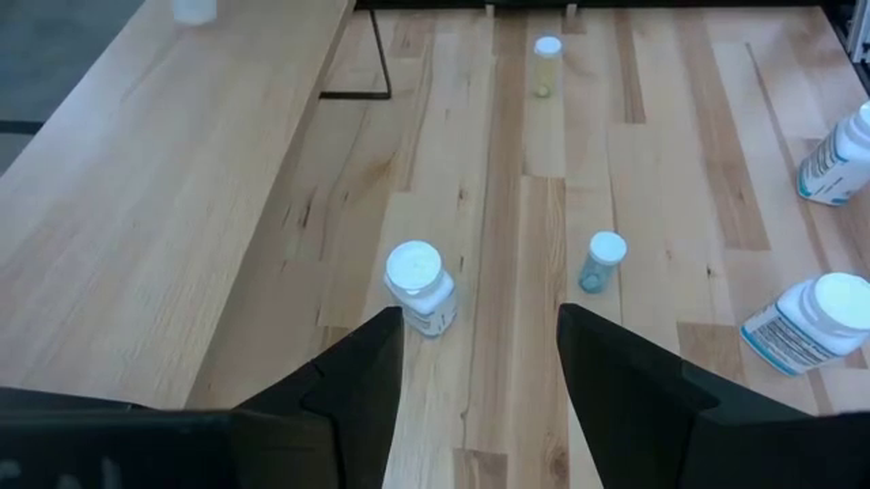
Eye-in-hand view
> If the white-capped bottle seen at (418, 280) slid into the small pale-blue bottle seen at (608, 249), which way would the small pale-blue bottle seen at (608, 249) get knocked from the camera's view, right or left?
right
> From the wrist camera's view, which side of the small pale-blue bottle seen at (608, 249) faces toward the gripper: right or left?
left
> Which direction, left or right from the camera's perspective, does the white bottle seen at (808, 330) travel if someone pushes it directly away from the white-capped bottle seen at (418, 280)?
right
> Turning the photo 90 degrees so its left edge becomes the bottom, would the white bottle seen at (808, 330) be below or above the gripper?
above
